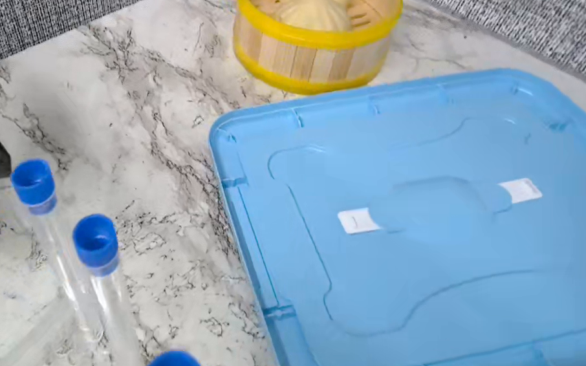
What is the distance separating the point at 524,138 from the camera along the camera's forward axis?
0.460m

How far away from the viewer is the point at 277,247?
340mm

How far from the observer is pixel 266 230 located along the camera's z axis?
0.347 m

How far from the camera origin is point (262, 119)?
41.4 centimetres

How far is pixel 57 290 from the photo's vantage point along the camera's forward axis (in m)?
0.286

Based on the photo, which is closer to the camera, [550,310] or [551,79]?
[550,310]

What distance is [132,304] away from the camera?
0.966ft

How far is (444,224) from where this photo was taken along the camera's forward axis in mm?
383

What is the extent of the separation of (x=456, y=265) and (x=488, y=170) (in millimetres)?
102

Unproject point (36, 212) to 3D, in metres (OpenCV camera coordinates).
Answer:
(-0.102, 0.012, 0.155)

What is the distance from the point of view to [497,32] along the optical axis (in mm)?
611

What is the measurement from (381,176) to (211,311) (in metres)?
0.182

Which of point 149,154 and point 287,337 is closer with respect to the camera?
point 287,337

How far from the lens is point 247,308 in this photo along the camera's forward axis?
0.313 meters

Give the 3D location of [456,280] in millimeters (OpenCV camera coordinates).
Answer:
(106, 62, 356)

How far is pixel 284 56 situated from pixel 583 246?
0.863ft

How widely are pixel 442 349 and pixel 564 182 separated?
0.192m

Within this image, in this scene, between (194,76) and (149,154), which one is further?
(194,76)

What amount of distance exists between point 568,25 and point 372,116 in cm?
26.4

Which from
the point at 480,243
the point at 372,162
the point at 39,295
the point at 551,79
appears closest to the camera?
the point at 39,295

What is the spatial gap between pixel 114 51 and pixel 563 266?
0.430 metres

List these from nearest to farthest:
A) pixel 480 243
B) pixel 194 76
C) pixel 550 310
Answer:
pixel 550 310 < pixel 480 243 < pixel 194 76

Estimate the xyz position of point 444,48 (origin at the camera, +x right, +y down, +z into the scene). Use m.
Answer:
(0.156, -0.140, 0.538)
